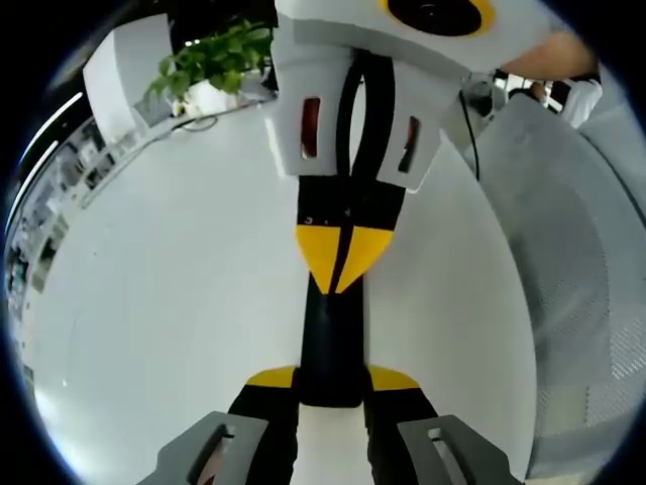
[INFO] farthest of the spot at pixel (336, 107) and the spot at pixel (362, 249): The spot at pixel (362, 249).
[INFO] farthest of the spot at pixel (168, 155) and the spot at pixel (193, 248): The spot at pixel (168, 155).
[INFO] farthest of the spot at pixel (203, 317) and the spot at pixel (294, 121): The spot at pixel (203, 317).
